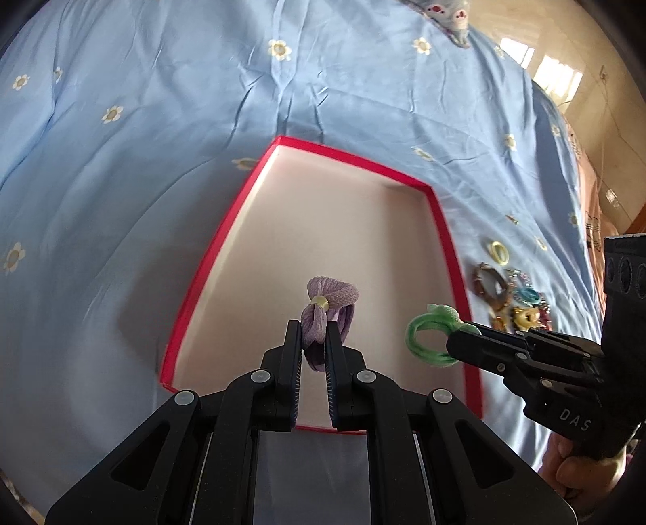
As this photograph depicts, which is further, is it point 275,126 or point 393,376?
point 275,126

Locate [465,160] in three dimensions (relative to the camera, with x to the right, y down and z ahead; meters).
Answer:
(0.327, -0.224, 0.423)

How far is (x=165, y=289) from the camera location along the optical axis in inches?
6.03

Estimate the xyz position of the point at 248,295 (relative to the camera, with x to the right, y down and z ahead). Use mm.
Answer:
(-46, 21, 175)

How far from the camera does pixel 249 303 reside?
171 mm

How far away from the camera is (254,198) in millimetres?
234

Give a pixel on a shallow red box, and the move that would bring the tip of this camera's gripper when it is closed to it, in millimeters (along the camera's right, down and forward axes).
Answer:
(443, 225), offset (148, -80, 120)

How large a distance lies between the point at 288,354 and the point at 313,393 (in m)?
0.072

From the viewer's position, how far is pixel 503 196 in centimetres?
41.9

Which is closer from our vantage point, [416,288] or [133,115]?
[416,288]

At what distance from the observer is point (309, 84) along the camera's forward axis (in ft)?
1.186

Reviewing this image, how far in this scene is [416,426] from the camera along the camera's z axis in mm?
64

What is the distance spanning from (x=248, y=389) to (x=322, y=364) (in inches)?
2.06

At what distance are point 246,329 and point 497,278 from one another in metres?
0.300

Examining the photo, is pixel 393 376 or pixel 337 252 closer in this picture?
pixel 393 376

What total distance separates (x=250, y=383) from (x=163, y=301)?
0.363ft

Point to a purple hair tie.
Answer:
[328,299]

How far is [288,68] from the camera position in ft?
1.097

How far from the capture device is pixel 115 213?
191 mm
